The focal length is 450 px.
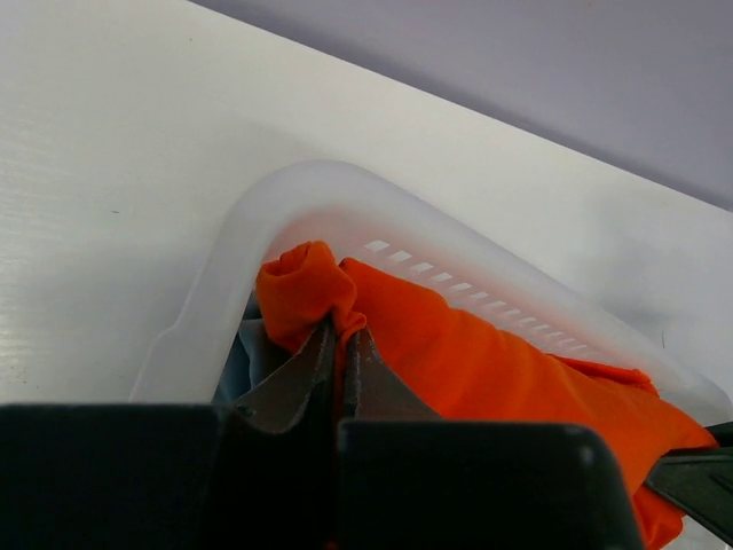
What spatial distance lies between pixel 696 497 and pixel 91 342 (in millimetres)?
295

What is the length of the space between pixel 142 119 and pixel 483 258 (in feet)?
0.523

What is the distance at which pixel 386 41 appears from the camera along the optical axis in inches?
10.02

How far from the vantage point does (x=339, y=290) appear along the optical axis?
13.4 centimetres

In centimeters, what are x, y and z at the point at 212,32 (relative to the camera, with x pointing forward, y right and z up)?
(21.9, -7.5, 12.1)

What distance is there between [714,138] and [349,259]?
414 millimetres

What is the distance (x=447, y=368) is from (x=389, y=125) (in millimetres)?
171

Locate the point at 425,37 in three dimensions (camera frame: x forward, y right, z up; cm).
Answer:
(25.1, 3.4, 13.6)

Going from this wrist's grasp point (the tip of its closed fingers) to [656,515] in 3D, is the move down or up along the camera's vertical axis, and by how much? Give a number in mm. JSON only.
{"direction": "down", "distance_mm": 106}

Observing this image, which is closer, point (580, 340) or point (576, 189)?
point (580, 340)

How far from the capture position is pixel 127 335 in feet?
0.616

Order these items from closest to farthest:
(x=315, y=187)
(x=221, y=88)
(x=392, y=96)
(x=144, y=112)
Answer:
(x=315, y=187)
(x=144, y=112)
(x=221, y=88)
(x=392, y=96)

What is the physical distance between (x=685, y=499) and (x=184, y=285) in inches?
10.58

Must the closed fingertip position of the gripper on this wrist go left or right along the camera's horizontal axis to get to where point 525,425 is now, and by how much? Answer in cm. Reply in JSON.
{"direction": "right", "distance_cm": 1.8}

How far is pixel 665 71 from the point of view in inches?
11.74

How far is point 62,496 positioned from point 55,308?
17.6 centimetres

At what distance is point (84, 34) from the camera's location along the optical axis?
0.615 ft

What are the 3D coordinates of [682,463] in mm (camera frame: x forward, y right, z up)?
(225, 161, -94)

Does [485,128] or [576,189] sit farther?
[576,189]

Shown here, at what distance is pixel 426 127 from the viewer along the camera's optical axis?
0.966 ft

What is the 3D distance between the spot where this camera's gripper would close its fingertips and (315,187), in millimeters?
48

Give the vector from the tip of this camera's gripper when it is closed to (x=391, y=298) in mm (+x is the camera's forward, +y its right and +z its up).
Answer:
(6, 15, 11)

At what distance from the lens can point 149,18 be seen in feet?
0.664

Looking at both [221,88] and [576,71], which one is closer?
[221,88]

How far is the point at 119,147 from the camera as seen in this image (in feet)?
0.628

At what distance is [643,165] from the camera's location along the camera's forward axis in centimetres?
45.3

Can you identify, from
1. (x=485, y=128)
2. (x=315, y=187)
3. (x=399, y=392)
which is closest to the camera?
(x=399, y=392)
